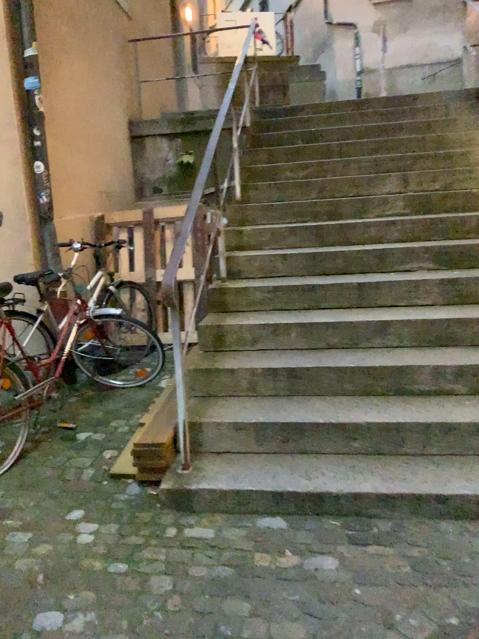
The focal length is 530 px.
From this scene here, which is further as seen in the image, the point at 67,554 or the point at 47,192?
the point at 47,192

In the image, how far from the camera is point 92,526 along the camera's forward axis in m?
2.20

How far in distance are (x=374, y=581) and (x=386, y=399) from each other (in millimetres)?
954

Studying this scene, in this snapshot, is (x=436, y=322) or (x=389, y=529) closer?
(x=389, y=529)

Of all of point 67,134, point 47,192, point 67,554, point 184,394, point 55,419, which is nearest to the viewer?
point 67,554

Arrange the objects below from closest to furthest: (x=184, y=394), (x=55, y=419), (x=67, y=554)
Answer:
(x=67, y=554) → (x=184, y=394) → (x=55, y=419)

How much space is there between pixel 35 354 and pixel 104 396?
0.53 meters

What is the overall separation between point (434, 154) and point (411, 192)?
0.83 metres

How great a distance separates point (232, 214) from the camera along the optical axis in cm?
431

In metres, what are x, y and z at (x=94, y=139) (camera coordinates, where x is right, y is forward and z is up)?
(-1.25, 4.62, 1.51)

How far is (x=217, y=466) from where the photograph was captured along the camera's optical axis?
7.94ft

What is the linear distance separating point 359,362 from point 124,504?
4.45 ft

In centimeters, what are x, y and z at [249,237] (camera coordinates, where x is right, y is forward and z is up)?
(8, 399, 57)

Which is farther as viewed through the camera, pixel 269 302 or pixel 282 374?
pixel 269 302

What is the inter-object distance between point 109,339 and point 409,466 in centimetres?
209

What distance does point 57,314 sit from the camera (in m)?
3.73

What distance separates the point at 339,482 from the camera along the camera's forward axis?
7.37 ft

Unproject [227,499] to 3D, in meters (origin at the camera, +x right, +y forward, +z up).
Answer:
(-0.05, 2.27, -0.80)

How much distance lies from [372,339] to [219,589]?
61.9 inches

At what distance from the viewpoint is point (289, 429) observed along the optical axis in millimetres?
2494

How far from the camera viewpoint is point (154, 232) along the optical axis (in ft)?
15.3

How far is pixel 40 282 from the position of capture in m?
3.67

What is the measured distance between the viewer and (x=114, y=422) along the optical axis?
3189 millimetres
